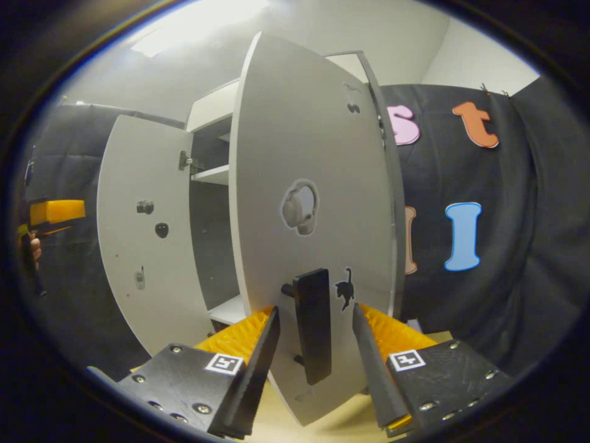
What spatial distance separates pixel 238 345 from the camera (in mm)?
85

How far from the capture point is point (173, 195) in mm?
441

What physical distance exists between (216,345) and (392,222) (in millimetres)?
314

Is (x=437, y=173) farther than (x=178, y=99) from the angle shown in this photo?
Yes

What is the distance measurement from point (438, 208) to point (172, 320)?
38.76 inches

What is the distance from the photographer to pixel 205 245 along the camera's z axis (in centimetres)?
55.3

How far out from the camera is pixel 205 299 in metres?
0.516

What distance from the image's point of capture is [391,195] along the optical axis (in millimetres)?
304

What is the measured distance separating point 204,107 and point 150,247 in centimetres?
48.5

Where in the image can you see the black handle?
[312,326]

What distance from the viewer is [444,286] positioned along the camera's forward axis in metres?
0.610

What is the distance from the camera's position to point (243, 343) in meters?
0.088

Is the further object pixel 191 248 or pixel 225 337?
pixel 191 248

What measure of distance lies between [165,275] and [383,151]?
1.852ft

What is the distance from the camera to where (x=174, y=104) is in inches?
17.20

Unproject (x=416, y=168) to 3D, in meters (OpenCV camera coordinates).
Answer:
(0.498, -0.256, 0.672)

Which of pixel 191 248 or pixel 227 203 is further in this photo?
pixel 227 203

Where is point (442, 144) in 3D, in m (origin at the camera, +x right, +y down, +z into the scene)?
(0.603, -0.374, 0.592)
